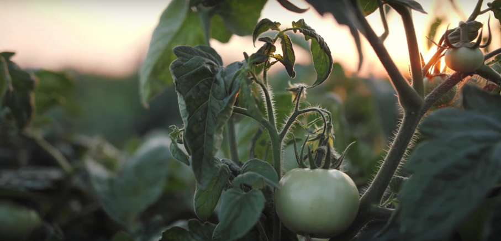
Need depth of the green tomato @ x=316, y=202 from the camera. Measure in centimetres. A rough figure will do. Somewhere near 36 centimeters.
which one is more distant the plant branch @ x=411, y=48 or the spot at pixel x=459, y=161 It's the plant branch @ x=411, y=48.
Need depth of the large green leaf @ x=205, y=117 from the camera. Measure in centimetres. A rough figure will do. Its depth is about 37 centimeters.
